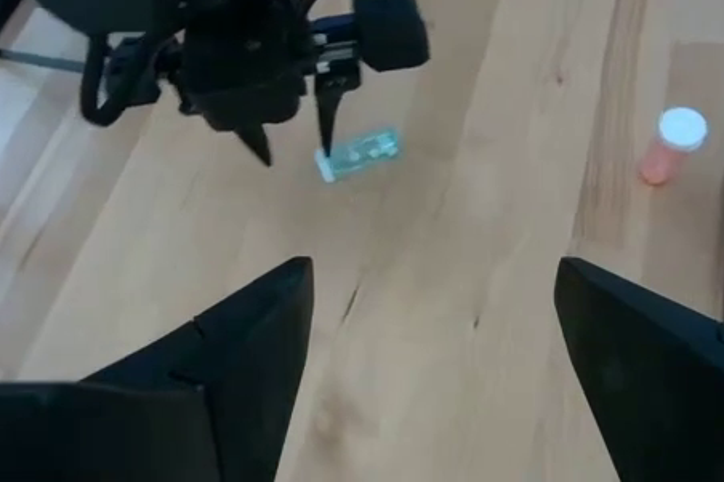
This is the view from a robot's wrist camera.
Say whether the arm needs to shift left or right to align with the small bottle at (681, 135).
right
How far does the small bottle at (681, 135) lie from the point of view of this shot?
~307 millimeters
